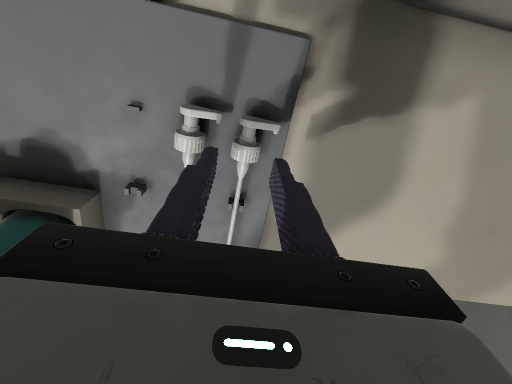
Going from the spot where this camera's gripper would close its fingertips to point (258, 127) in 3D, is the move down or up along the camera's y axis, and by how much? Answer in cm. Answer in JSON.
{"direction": "up", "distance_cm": 3.8}

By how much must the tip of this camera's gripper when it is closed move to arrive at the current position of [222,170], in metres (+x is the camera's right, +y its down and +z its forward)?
(-0.028, -0.002, 0.063)

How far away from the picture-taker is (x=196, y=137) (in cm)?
22.7

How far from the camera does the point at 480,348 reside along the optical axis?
0.062 metres

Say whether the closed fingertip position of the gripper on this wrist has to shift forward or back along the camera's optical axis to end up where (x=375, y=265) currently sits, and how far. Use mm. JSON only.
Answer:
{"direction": "back", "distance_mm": 123}

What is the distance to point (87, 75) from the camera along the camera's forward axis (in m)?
0.222

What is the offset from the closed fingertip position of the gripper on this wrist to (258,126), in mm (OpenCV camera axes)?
(12, -39, 19)

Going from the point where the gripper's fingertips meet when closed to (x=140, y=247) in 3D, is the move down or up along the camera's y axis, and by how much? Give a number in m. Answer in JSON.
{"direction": "down", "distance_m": 0.039}

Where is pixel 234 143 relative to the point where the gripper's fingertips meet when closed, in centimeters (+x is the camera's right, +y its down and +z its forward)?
(-1.1, -2.5, 2.8)

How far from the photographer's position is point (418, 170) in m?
0.286

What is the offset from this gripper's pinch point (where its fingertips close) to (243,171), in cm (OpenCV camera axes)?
(-0.3, 0.1, 4.3)

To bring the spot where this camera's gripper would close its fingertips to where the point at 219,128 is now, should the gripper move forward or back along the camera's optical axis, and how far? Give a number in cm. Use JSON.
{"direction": "forward", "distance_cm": 4.1}

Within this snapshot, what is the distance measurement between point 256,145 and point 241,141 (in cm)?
1.6

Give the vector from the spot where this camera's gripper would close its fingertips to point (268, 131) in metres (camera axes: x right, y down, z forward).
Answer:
(0.023, -0.040, 0.044)

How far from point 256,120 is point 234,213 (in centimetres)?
10.8

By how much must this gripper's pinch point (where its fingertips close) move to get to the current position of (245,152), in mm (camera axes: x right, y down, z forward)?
(0, -16, 25)

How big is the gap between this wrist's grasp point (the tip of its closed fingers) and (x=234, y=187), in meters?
0.077

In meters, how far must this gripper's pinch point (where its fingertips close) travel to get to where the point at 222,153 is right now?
0.063

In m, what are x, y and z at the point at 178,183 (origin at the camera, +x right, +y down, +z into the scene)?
(-0.042, -0.005, 0.132)
